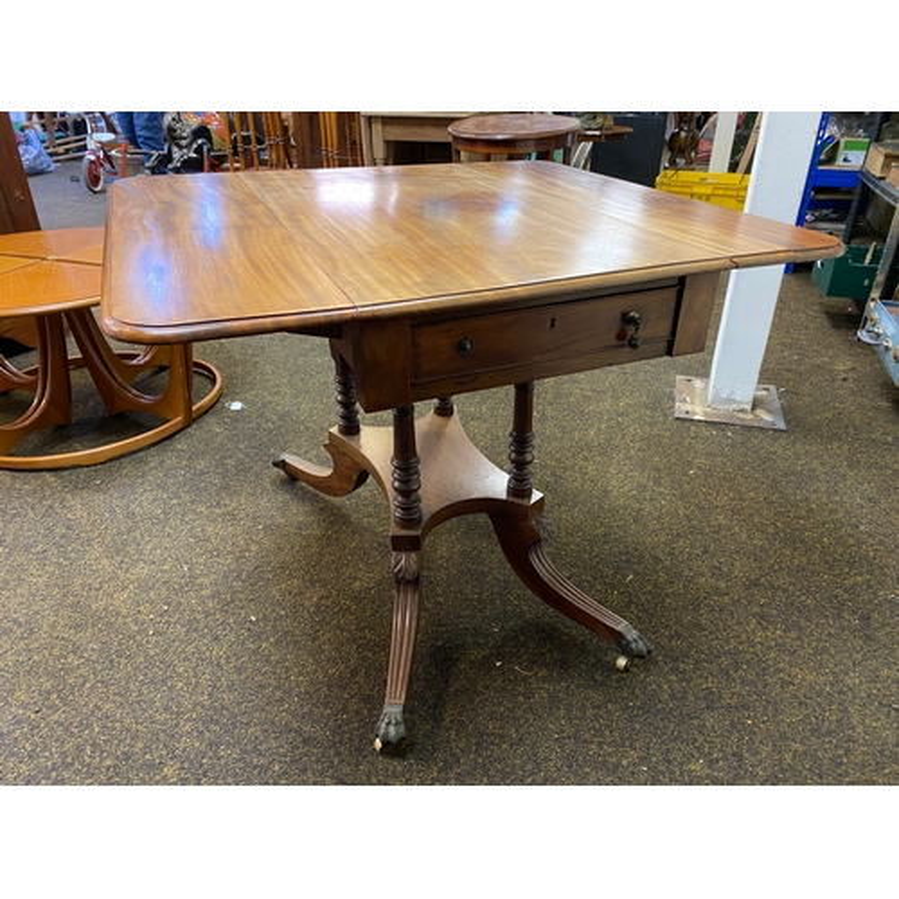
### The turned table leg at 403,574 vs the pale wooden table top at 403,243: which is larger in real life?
The pale wooden table top.

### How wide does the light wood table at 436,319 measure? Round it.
1.1 meters.

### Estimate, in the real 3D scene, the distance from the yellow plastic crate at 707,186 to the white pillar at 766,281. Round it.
1.9 meters.

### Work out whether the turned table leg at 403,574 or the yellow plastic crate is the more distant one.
The yellow plastic crate.

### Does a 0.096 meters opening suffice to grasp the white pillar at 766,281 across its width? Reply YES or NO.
NO.

